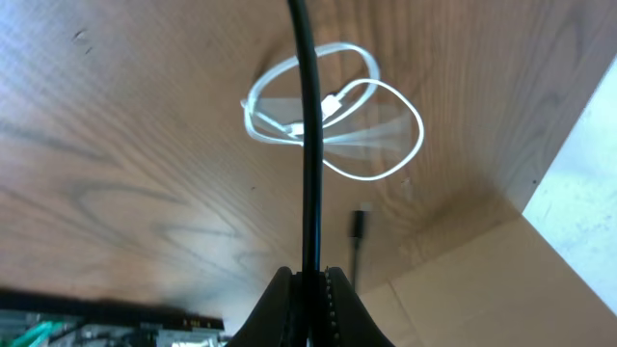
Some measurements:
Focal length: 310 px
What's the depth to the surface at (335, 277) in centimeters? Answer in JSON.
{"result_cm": 8}
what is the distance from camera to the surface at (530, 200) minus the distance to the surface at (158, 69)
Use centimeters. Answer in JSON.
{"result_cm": 56}
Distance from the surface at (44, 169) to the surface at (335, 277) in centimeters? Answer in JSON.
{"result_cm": 25}
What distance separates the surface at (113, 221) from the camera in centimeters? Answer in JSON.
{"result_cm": 29}
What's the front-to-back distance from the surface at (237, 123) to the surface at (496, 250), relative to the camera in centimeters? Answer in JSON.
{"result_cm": 56}
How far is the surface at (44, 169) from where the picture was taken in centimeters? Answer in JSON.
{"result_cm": 22}
